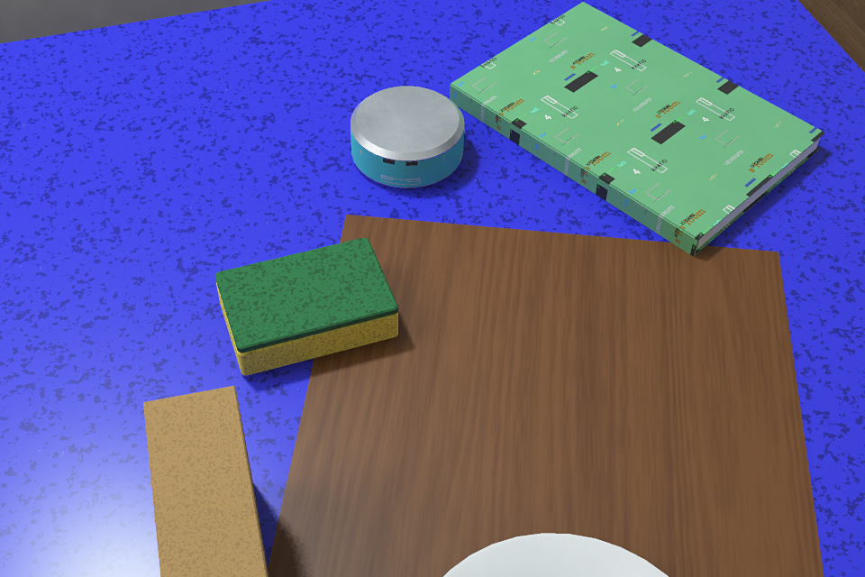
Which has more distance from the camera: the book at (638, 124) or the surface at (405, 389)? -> The book at (638, 124).
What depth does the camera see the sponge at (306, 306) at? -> Approximately 72.3 cm.
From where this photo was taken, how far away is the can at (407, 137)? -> Approximately 82.8 cm.
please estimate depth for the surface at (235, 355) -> Approximately 73.4 cm.
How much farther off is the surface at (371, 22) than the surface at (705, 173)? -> Approximately 14.8 cm.
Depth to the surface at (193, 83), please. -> Approximately 92.1 cm.
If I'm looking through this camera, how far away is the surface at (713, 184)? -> Approximately 82.6 cm.
